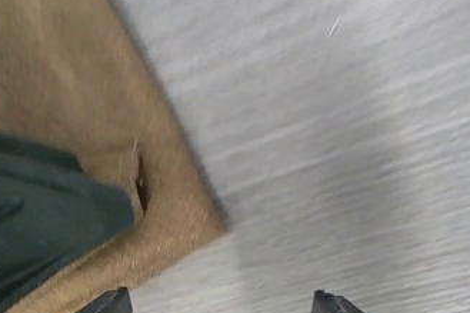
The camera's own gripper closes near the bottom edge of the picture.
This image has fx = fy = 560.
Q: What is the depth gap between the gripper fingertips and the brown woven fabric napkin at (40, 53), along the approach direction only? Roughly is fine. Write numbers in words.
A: thirteen centimetres
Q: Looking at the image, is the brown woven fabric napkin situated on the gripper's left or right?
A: left
